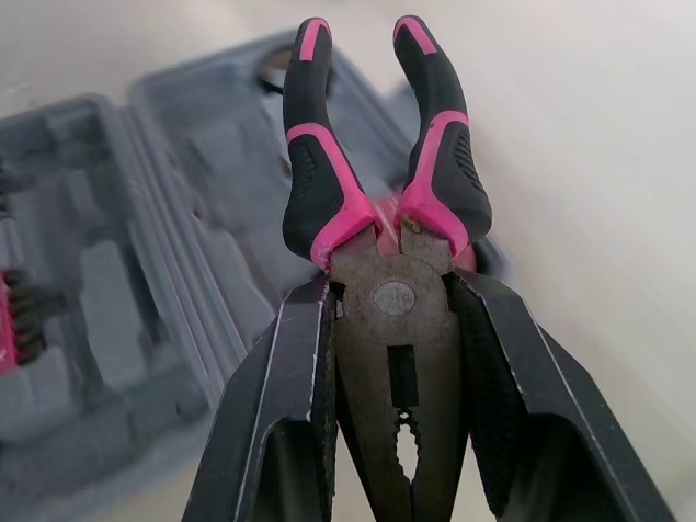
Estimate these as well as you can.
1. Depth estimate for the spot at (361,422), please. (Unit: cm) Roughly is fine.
8 centimetres
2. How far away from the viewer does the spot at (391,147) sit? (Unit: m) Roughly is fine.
0.22 metres
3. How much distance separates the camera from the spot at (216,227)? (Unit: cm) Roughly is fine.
21 centimetres
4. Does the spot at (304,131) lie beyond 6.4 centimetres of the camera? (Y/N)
Y
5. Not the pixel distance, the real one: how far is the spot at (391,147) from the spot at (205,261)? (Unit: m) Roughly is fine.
0.11 metres
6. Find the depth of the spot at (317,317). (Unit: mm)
74 millimetres
